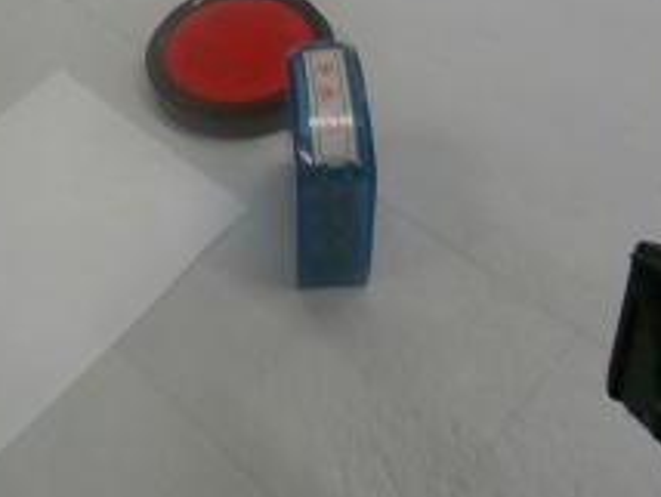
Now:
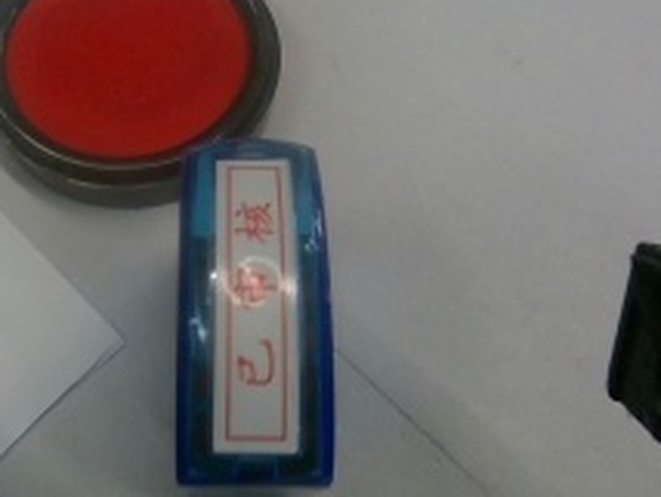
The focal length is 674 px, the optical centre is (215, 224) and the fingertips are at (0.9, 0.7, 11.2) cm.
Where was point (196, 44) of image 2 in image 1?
[282, 39]
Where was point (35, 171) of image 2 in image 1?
[186, 121]
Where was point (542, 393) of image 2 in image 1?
[526, 219]
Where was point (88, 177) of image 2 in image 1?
[221, 115]
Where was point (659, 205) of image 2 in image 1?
[602, 109]
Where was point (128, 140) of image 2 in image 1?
[245, 91]
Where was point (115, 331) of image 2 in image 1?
[246, 204]
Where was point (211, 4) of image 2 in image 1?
[289, 18]
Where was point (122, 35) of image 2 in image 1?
[236, 38]
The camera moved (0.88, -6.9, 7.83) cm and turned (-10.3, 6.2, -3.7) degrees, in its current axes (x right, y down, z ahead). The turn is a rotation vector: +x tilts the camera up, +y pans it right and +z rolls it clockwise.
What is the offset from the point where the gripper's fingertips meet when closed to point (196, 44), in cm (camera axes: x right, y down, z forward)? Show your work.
Match in image 1: (282, 39)
Lens distortion: small
With the camera's turn undone = (282, 39) rotated by (10.3, -6.2, 3.7) degrees = (227, -95)
Disparity in y = -95 − 44 = -139 px
Pixels from centre = -95 − 224 = -319 px
Depth = (focal length × move down − pixels from centre × move ahead) / disparity = (674 × (-6.9) − (-319) × 7.83) / (-139) = (-4650.6 − (-2497.77)) / (-139) = -2152.83 / (-139) = 15.5 cm
Right of the camera = (x − centre x) × depth / focal length = (196 − 215) × 15.5 / 674 = -0.4 cm
Down from the camera = (y − centre y) × depth / focal length = (44 − 224) × 15.5 / 674 = -4.1 cm
From the fingertips = (right, down, depth) − fingertips = (-0.4, -4.1, 15.5) − (0.9, 0.7, 11.2) = (-1.3, -4.8, 4.3) cm
Between the fingers? no
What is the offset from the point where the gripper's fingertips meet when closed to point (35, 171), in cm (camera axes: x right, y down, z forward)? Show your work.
Match in image 1: (186, 121)
Lens distortion: small
With the camera's turn undone = (186, 121) rotated by (10.3, -6.2, 3.7) degrees = (120, -14)
Disparity in y = -14 − 171 = -185 px
Pixels from centre = -14 − 224 = -238 px
Depth = (focal length × move down − pixels from centre × move ahead) / disparity = (674 × (-6.9) − (-238) × 7.83) / (-185) = (-4650.6 − (-1863.54)) / (-185) = -2787.06 / (-185) = 15.1 cm
Right of the camera = (x − centre x) × depth / focal length = (35 − 215) × 15.1 / 674 = -4.0 cm
Down from the camera = (y − centre y) × depth / focal length = (171 − 224) × 15.1 / 674 = -1.2 cm
From the fingertips = (right, down, depth) − fingertips = (-4.0, -1.2, 15.1) − (0.9, 0.7, 11.2) = (-4.9, -1.9, 3.9) cm
Between the fingers? no
